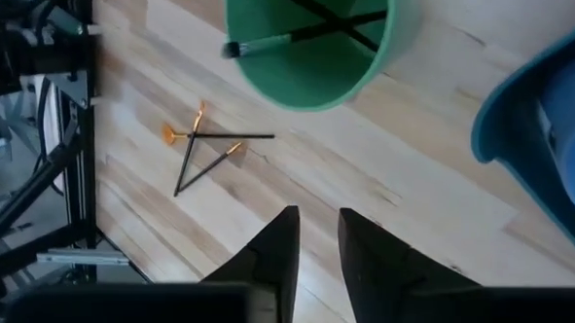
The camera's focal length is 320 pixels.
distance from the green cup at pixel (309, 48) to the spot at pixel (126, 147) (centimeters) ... 40
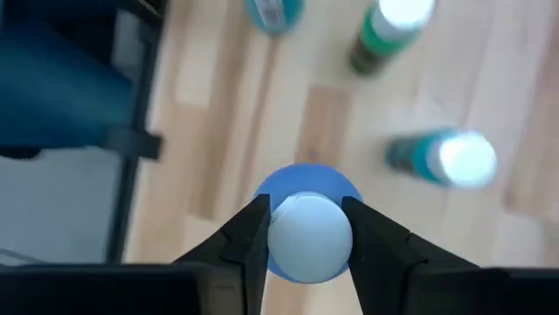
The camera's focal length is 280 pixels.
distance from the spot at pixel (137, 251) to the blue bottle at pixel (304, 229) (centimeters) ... 24
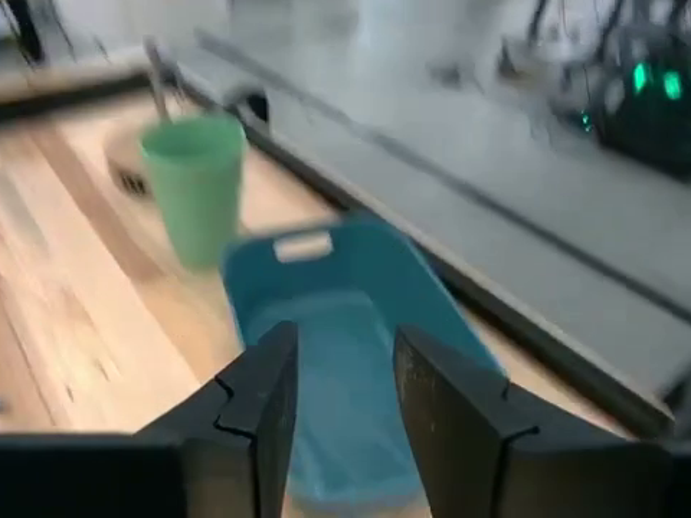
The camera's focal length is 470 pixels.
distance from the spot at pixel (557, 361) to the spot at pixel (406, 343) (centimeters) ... 33
